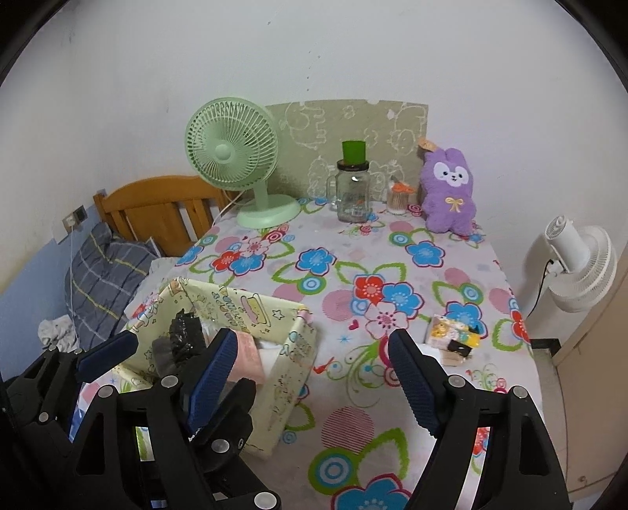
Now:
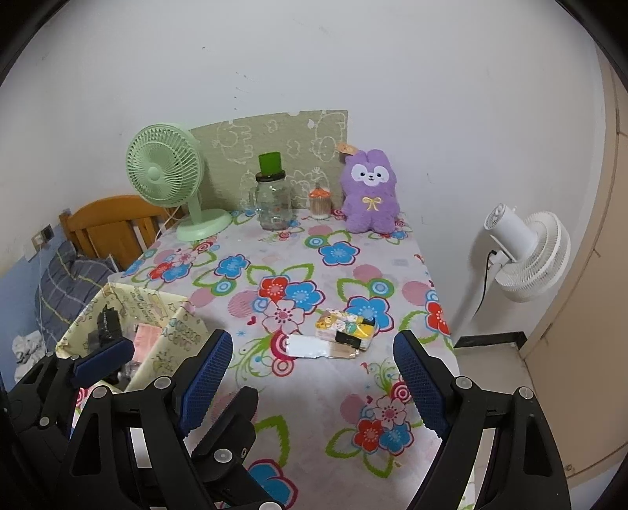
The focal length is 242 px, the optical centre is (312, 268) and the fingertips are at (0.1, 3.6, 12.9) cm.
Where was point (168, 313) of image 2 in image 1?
[270, 320]
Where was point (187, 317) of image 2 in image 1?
[304, 328]
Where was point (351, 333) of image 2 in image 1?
[464, 342]
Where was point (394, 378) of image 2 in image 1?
[493, 384]
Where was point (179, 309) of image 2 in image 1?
[298, 319]
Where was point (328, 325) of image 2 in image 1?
[443, 334]
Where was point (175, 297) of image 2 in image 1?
[281, 302]
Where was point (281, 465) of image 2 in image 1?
[401, 477]
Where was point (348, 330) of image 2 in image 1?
[461, 339]
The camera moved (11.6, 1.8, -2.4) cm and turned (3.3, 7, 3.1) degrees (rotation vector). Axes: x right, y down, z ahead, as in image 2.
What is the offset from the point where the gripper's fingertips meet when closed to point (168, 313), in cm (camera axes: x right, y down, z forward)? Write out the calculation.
Match in image 1: (270, 320)
Lens distortion: too large to triangulate
Depth ≈ 28.3 cm
Right of the camera ≈ -19.4 cm
Down from the camera ≈ 6.0 cm
Offset = (right, down, depth) - fingertips = (-19.4, 6.0, 28.3) - (0.1, 3.6, 12.9) = (-19.5, 2.4, 15.4) cm
If I closed now, would that point be between the fingertips? no
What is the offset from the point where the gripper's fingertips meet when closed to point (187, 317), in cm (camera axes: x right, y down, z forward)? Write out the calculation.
Match in image 1: (304, 328)
Lens distortion: too large to triangulate
Depth ≈ 25.7 cm
Right of the camera ≈ -14.9 cm
Down from the camera ≈ 5.8 cm
Offset = (right, down, depth) - fingertips = (-14.9, 5.8, 25.7) - (0.1, 3.6, 12.9) = (-15.0, 2.2, 12.8) cm
If I closed now, would that point be between the fingertips? no
